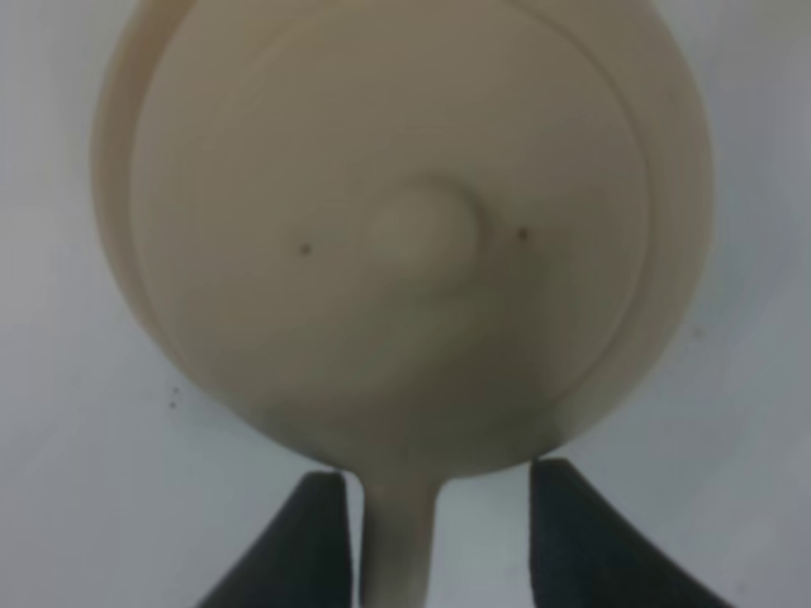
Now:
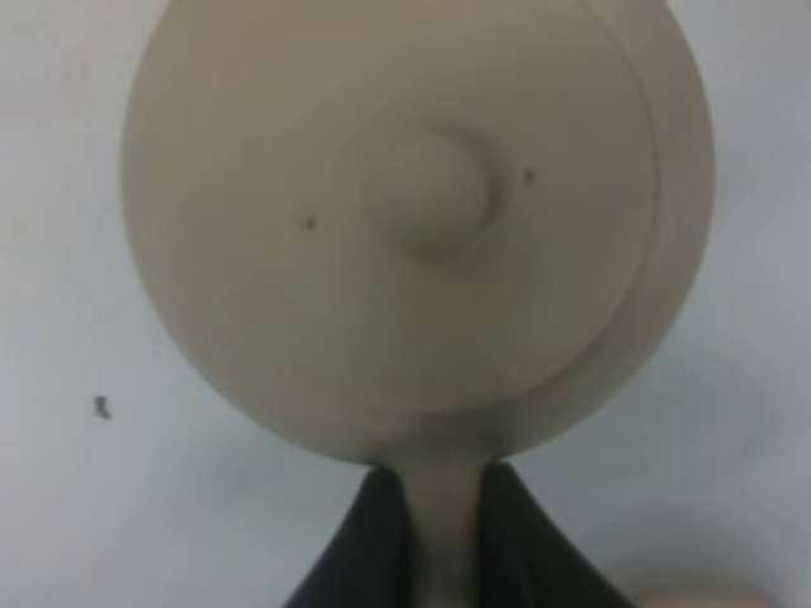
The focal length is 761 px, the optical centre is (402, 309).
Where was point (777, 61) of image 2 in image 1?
out of view
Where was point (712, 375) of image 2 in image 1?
out of view
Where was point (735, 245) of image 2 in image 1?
out of view
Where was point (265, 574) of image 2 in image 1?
out of view
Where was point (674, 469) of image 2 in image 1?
out of view
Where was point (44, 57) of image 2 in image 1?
out of view
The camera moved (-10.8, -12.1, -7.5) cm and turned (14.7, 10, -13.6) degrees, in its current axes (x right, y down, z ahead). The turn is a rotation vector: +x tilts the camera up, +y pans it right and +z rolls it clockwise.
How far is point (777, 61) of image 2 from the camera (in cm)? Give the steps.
In image 1: out of view, so can't triangulate
Estimated depth: about 24.6 cm
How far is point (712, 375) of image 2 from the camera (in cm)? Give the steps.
In image 1: out of view, so can't triangulate
Estimated depth: about 23.6 cm
